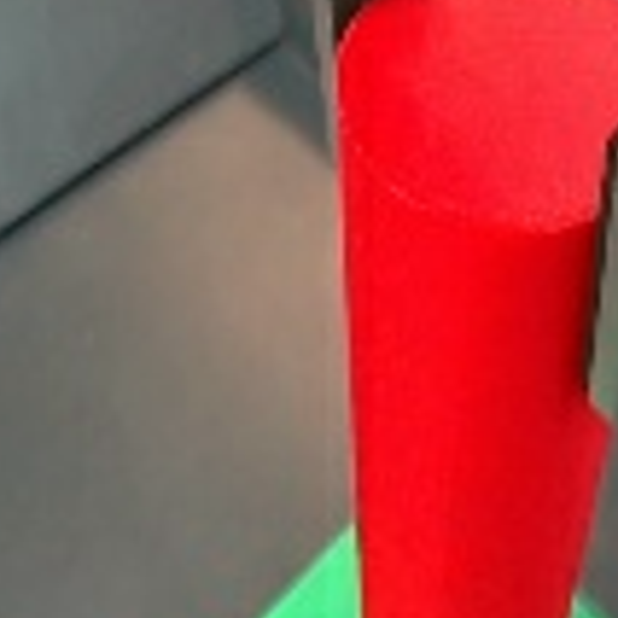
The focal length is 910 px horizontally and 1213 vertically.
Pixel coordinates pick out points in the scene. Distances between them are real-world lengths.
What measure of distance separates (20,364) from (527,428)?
15.16 inches

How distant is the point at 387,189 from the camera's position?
0.123 meters

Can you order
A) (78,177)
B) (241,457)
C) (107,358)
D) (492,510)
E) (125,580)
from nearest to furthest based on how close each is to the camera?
(492,510)
(125,580)
(241,457)
(107,358)
(78,177)

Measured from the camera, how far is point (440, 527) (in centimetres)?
15.6

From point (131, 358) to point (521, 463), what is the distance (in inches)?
14.05

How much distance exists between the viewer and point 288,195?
53.0 centimetres

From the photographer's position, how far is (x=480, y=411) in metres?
0.137

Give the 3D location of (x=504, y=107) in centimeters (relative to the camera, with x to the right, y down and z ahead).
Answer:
(2.8, -2.1, 12.9)

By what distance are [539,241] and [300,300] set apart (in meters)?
0.377

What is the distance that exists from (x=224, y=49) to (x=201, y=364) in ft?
0.571

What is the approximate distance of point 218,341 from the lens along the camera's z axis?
0.481 meters

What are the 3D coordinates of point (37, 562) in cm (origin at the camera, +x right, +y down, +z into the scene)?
(-12.0, 8.6, 42.4)

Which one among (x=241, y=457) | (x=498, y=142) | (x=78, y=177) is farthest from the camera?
(x=78, y=177)

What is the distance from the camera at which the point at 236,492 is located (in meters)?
0.435

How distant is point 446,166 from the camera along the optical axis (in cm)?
12.3

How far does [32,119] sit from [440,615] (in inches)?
16.45

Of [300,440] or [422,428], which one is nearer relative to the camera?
[422,428]

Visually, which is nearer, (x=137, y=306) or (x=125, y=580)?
(x=125, y=580)

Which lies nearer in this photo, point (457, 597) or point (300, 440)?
point (457, 597)

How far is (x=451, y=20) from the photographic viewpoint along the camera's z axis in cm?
14.1

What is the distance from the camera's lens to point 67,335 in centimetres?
48.8

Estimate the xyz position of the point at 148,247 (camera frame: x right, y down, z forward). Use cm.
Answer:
(-8.5, -2.4, 51.6)

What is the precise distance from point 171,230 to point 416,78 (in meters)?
0.398
